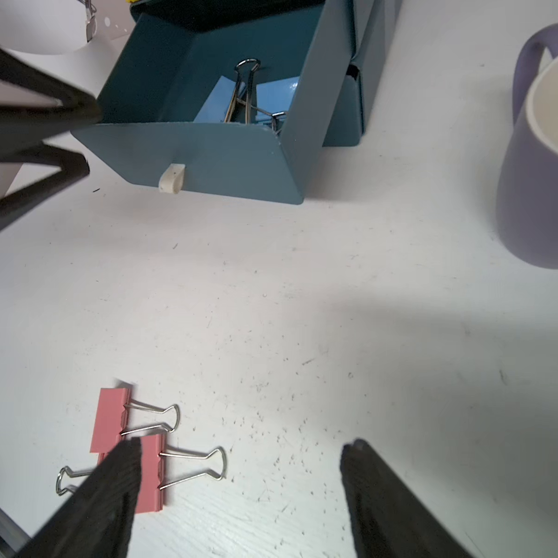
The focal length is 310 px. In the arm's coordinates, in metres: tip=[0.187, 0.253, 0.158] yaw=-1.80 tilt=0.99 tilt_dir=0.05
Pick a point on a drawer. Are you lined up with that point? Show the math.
Drawer: pixel (186, 47)
Spot straight below the gripper: (323, 452)
Gap right in the picture ≈ -0.080 m
Gap up in the picture ≈ 0.341 m
Picture right, in the arm's axes = (cos(yaw), sin(yaw)) = (cos(-1.80), sin(-1.80)) = (-0.227, -0.974)
Picture up, in the arm's axes = (-sin(yaw), cos(yaw)) = (0.974, -0.227)
Move = gap right × picture right + gap up × picture up = -0.080 × (-0.227, -0.974) + 0.341 × (0.974, -0.227) = (0.350, 0.001) m
Goal = tip + move = (0.187, 0.253) + (0.350, 0.001) = (0.537, 0.254) m
Distance to move = √(0.350² + 0.001²) = 0.350 m
Lined up (within 0.02 m)? 0.350 ≥ 0.02, so no
